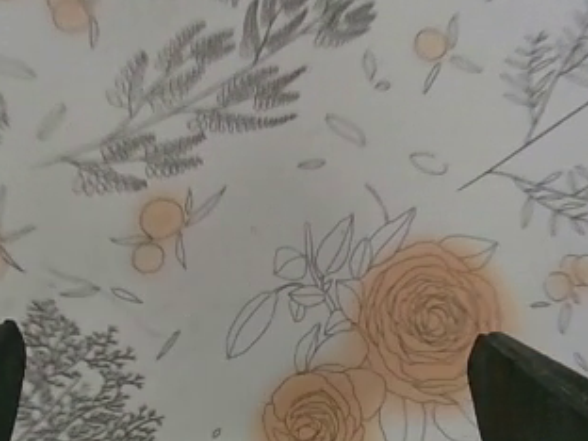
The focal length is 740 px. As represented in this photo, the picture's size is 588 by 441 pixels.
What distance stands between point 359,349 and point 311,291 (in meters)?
0.020

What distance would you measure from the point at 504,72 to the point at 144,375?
0.429 feet

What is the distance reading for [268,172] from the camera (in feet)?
0.660

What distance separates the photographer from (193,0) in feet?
0.670

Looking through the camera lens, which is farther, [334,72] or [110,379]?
[334,72]

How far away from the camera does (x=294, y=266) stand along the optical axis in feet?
0.652

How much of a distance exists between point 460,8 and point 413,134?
4.0cm

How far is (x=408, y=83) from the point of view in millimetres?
211

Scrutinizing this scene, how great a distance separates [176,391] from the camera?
0.623 feet

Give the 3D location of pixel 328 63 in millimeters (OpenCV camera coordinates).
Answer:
(9, -43, 208)

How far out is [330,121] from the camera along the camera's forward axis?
206 millimetres

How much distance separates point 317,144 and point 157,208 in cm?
4.7

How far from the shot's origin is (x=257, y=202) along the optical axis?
0.200 m

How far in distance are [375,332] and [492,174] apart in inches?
2.19

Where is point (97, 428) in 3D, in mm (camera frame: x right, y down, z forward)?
(-51, 53, 185)

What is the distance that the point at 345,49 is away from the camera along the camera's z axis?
20.9 centimetres

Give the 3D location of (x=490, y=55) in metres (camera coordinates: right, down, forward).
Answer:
(0.056, -0.047, 0.215)

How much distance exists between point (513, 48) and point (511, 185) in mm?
40

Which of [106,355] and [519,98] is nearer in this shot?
[106,355]

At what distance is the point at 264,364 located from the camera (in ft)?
0.637
